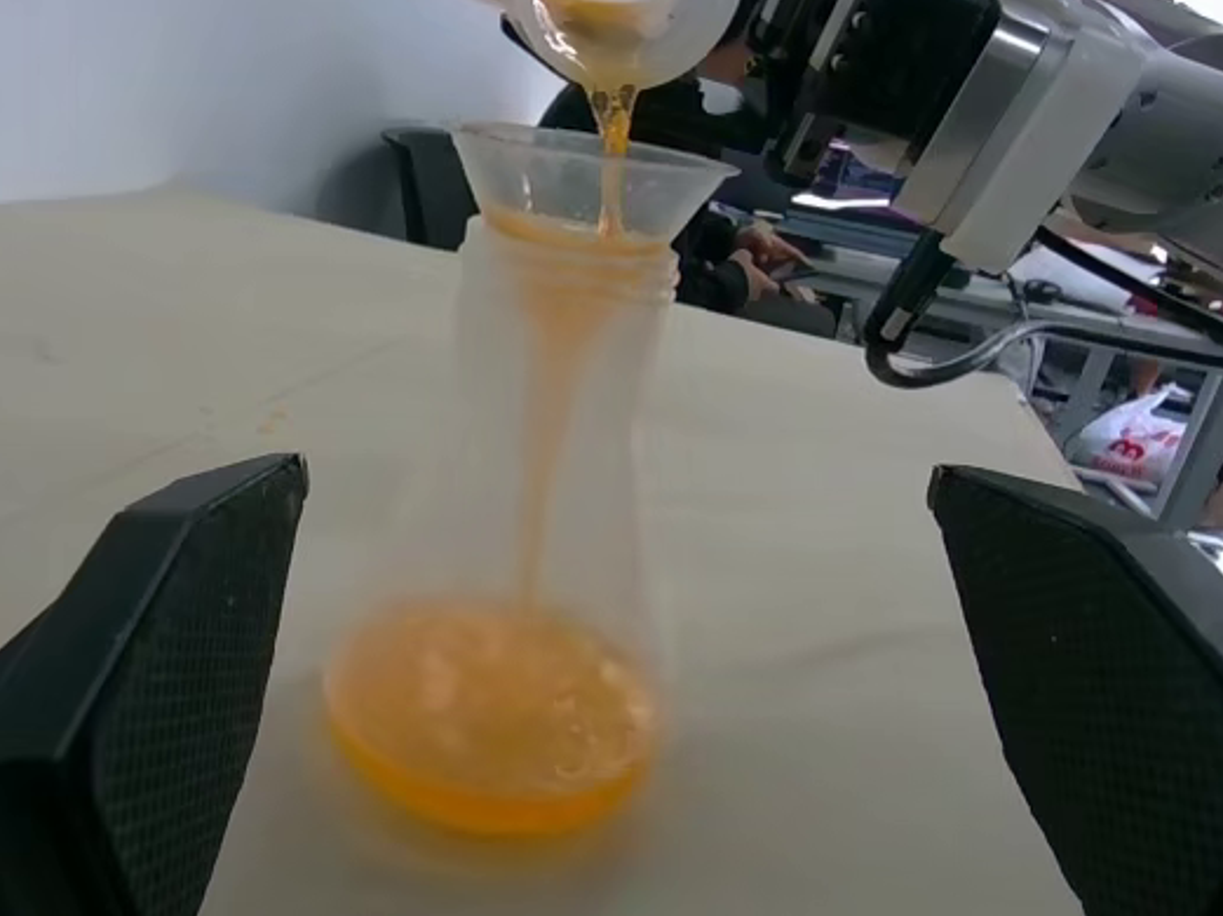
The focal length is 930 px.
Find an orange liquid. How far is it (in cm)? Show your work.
Location: (552, 733)
Opposite edges: (332, 717), (653, 717)
Size in the image = 653 - 332 = 321 px
Real size: about 8.2 cm
Distance from the camera = focal length * real size / size in the image = 930 * 8.2 / 321 = 23.8 cm
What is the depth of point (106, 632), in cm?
6.2
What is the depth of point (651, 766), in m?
0.23
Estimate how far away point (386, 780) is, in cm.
21.4
